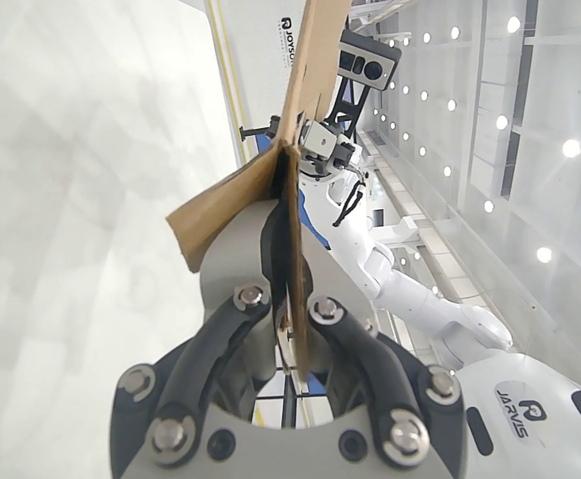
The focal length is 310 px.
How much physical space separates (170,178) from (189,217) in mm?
338

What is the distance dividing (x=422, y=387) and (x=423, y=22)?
753.1 cm

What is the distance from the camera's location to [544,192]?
3.946 m

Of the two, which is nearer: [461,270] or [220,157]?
[220,157]

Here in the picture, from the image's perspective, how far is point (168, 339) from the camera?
377 millimetres

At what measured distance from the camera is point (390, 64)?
28.0 centimetres

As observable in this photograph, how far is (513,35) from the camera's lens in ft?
12.718

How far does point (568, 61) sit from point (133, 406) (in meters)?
4.985

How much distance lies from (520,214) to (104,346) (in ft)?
17.803

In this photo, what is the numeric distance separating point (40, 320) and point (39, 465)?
0.093m

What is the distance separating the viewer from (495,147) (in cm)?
463.4

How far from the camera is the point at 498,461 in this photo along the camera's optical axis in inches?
15.54

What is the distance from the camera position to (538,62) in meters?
3.638

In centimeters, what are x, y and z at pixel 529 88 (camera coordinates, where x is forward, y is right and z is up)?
(385.8, 318.6, 201.0)

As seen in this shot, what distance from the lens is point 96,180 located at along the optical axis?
0.266 m

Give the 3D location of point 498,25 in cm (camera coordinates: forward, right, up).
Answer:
(409.1, 298.4, 306.7)

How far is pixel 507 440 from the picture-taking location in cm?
40.2

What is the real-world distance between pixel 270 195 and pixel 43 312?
0.190 m

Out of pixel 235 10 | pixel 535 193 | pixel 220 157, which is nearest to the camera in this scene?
pixel 220 157

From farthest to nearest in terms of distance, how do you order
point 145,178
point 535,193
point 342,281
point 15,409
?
point 535,193, point 145,178, point 15,409, point 342,281

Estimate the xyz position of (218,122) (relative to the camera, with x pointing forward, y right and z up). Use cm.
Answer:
(62.5, -14.8, 24.2)

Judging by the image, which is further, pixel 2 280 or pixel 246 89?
pixel 246 89

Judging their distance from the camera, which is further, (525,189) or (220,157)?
(525,189)
